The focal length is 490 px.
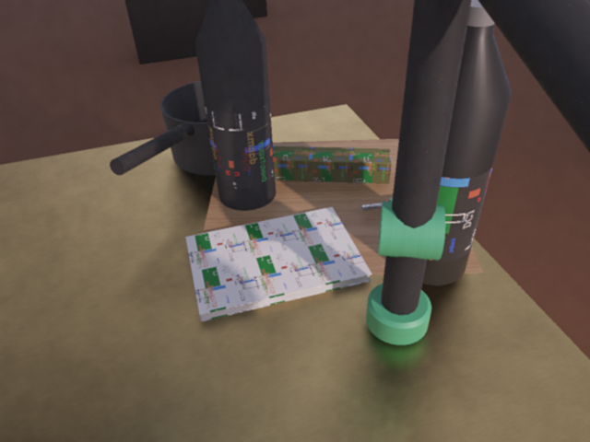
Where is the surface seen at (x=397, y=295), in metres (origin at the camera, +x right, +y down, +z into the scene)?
(0.104, 0.075, 0.493)

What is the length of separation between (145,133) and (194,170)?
5.054 feet

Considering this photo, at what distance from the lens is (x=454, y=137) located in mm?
465

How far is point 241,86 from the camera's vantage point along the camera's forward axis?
0.599m

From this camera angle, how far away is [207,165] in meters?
0.782

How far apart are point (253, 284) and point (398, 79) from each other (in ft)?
7.412

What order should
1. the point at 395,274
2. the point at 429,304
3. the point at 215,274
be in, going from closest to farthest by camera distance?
the point at 395,274, the point at 429,304, the point at 215,274

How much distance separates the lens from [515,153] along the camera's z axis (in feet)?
6.494

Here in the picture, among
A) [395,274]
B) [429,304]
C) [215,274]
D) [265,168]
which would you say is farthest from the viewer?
[265,168]

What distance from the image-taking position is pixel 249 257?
2.034 feet

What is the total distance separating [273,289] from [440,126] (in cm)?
28.3

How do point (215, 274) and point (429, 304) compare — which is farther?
point (215, 274)

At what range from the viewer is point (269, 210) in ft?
2.349

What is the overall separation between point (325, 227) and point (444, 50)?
13.54 inches

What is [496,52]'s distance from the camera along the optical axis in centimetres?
44.2

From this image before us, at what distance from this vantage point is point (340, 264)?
60.4 cm

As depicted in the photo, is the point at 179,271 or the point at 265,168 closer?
the point at 179,271

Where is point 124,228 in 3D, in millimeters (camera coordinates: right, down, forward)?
(-242, 11, 693)

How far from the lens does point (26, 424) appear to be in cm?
46.4

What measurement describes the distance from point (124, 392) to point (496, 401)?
0.365m

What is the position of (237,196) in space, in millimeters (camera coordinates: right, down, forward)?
(-83, -35, 702)

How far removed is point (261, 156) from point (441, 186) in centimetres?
26.5

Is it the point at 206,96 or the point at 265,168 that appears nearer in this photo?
the point at 206,96
